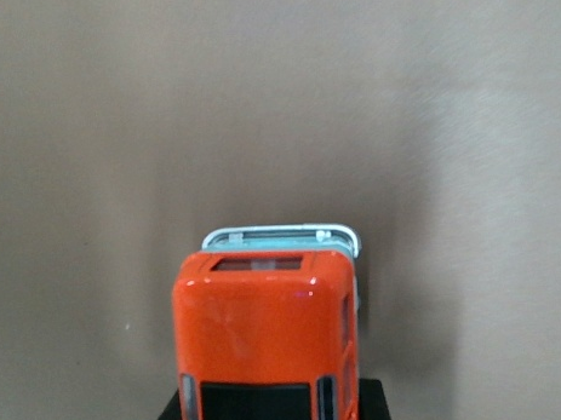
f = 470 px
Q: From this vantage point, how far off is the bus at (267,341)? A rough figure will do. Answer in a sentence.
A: The distance between the camera and the bus at (267,341) comes out to 0.11m.
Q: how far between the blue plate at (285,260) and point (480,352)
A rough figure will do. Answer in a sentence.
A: The camera can't see the blue plate from here.
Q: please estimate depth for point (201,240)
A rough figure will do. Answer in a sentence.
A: From the lens, point (201,240) is about 0.18m away.
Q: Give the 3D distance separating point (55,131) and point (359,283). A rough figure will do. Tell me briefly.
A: Straight-line distance, point (55,131) to point (359,283): 0.13m.
